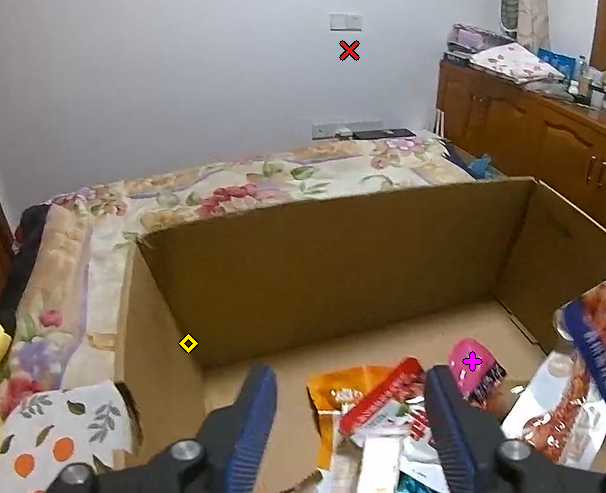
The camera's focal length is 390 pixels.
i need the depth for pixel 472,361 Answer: Around 9.7 inches.
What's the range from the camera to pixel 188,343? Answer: Around 10.6 inches.
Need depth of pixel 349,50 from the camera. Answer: Around 72.7 inches.
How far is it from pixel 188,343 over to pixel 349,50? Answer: Around 76.5 inches.
